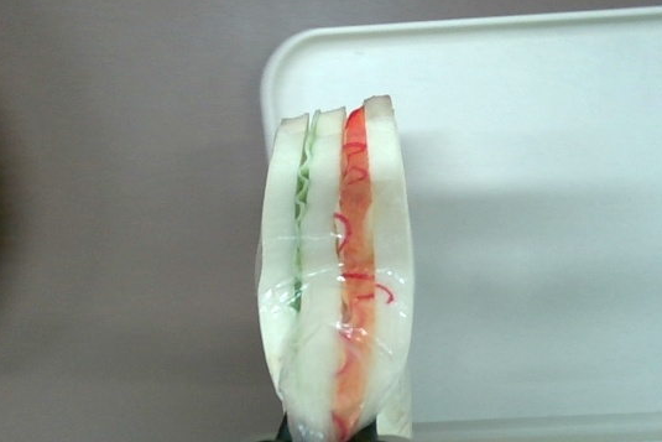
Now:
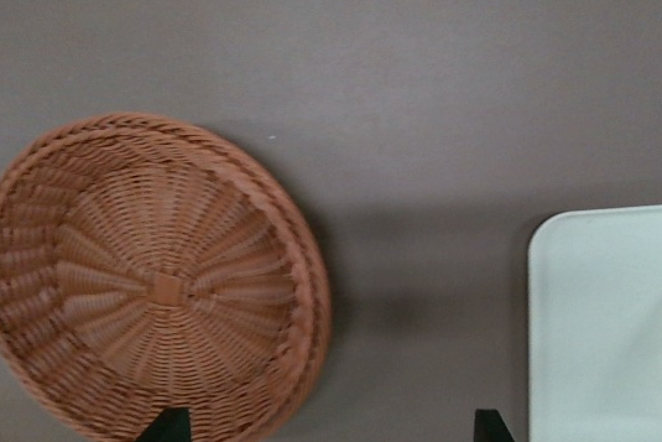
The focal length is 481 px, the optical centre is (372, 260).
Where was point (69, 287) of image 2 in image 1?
out of view
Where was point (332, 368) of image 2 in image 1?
[14, 286]
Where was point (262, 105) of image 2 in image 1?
out of view
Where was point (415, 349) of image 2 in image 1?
[128, 258]
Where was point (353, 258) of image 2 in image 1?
[14, 113]
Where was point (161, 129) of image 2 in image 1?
out of view
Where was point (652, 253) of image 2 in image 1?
[458, 111]
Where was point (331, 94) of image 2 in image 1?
out of view
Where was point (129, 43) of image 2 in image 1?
out of view
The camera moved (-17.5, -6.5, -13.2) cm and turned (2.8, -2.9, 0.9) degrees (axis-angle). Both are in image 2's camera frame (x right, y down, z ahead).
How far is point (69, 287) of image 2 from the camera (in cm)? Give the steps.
Same point in image 1: out of view, so can't triangulate
Depth: about 43.2 cm
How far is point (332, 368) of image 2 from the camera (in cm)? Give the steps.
Same point in image 1: (14, 286)
Lens distortion: small
With the camera's turn undone = (14, 286) rotated by (-2.8, 2.9, -0.9) degrees = (50, 314)
Shift in x = 50 - 332 = -282 px
Pixels from centre = 50 - 372 = -322 px
Depth = (focal length * move right - pixels from centre * move ahead) / shift = (481 * (-17.5) - (-322) * (-13.2)) / (-282) = (-8417.5 - 4250.4) / (-282) = -12667.9 / (-282) = 44.9 cm
